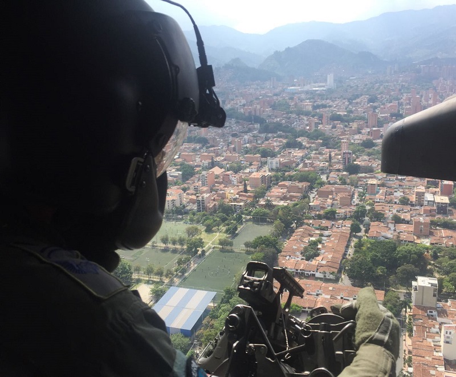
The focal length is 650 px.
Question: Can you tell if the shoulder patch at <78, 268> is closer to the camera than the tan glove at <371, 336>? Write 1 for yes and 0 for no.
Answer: 1

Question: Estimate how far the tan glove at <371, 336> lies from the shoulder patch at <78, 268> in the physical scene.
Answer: That's roughly 73.5 cm.

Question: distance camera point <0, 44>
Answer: Looks like 94.6 cm.

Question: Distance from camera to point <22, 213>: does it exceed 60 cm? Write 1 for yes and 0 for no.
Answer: 1

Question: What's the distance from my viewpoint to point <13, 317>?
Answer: About 87.0 cm.

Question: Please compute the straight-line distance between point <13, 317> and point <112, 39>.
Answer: My estimate is 42.6 cm.

